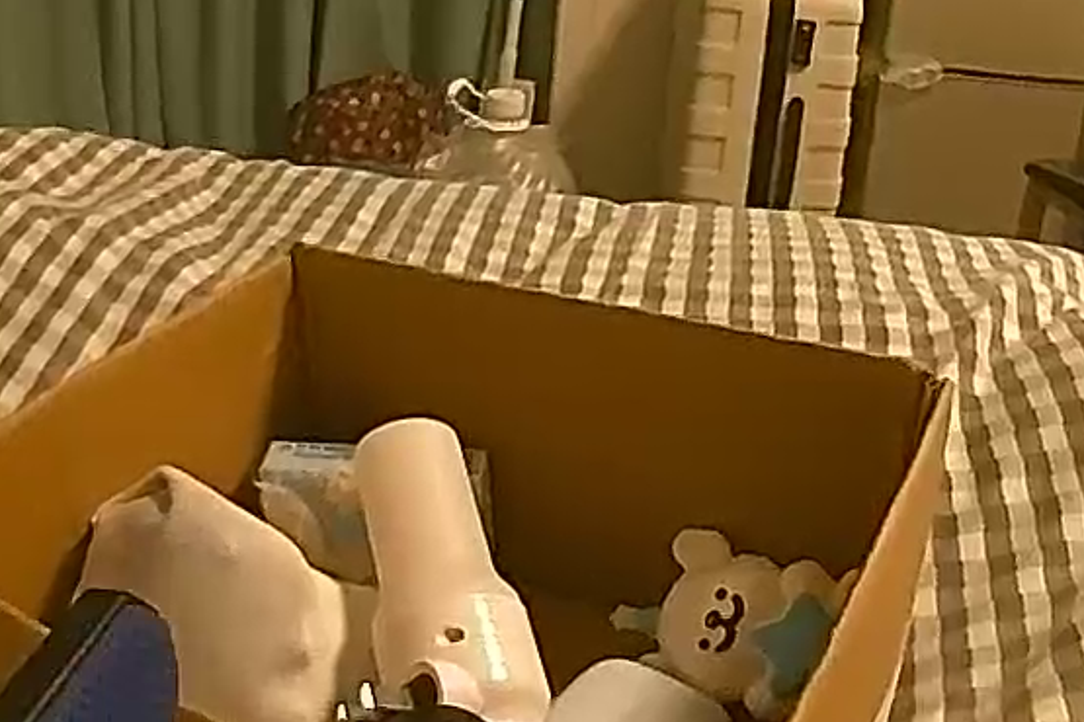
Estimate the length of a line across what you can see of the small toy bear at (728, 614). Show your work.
Real size ≈ 4.2 cm
Endpoints: (689, 682), (764, 556)
Size in the image = √((764 - 689)² + (682 - 556)²) = 147 px
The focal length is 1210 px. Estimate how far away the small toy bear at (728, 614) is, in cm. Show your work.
Distance = focal length · real size / size in the image = 1210 · 4.2 / 147 = 34.6 cm
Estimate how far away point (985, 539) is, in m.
0.393
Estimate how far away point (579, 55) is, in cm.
234.7
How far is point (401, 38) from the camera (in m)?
2.422
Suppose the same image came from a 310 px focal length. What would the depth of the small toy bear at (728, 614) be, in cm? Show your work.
Distance = focal length · real size / size in the image = 310 · 4.2 / 147 = 8.9 cm
